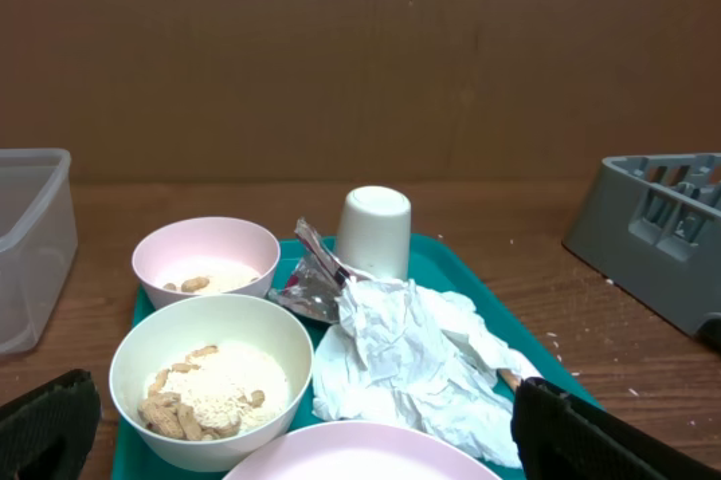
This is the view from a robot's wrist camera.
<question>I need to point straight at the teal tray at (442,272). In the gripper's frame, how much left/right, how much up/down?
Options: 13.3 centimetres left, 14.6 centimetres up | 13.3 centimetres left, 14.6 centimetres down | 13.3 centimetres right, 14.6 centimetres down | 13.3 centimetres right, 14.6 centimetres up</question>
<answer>13.3 centimetres right, 14.6 centimetres down</answer>
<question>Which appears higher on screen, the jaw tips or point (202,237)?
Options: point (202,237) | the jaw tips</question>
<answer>point (202,237)</answer>
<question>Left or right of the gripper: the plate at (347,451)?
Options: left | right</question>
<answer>right</answer>
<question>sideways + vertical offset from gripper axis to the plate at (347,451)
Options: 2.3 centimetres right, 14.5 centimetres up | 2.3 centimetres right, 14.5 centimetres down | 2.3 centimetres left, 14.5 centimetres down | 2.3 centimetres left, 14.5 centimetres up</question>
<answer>2.3 centimetres right, 14.5 centimetres down</answer>
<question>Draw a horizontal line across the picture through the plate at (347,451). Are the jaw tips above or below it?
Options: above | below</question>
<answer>above</answer>
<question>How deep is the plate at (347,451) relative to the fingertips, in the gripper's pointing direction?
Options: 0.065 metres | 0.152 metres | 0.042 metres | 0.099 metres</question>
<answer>0.099 metres</answer>
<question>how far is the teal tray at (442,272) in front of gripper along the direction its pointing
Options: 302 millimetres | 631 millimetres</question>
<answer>302 millimetres</answer>
